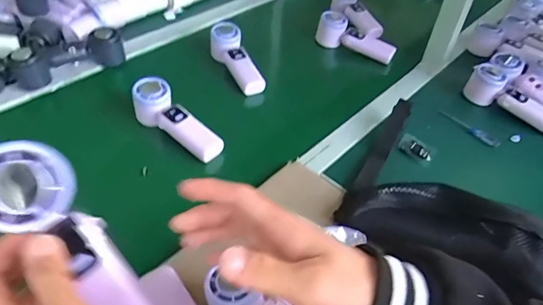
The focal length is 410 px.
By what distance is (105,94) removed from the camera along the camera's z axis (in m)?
0.77

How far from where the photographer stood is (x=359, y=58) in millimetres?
847

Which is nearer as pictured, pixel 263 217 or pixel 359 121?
pixel 263 217

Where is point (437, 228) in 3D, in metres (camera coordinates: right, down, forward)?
(0.198, 0.090, 0.492)

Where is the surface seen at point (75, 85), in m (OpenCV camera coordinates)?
(-0.348, -0.119, 0.735)

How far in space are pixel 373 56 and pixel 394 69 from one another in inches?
1.92

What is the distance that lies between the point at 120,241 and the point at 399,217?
1.739 ft

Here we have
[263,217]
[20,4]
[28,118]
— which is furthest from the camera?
[20,4]

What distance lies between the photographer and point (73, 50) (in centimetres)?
70.6

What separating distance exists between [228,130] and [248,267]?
0.64m

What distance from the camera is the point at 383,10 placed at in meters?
1.71

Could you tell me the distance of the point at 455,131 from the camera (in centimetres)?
69.3

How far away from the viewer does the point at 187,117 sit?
618 mm

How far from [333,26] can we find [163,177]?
0.46m

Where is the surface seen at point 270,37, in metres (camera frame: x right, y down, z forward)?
(-0.002, -0.303, 1.088)

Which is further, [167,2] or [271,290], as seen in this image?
[167,2]

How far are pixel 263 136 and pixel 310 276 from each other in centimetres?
63.5

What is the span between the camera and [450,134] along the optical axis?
684mm

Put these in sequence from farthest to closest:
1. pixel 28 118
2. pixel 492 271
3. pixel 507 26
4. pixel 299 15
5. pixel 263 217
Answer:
1. pixel 299 15
2. pixel 507 26
3. pixel 28 118
4. pixel 492 271
5. pixel 263 217

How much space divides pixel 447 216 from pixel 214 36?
19.93 inches

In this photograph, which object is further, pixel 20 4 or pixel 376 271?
pixel 20 4

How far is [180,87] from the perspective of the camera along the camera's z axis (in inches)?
33.12

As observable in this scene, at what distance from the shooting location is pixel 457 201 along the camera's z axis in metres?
0.50
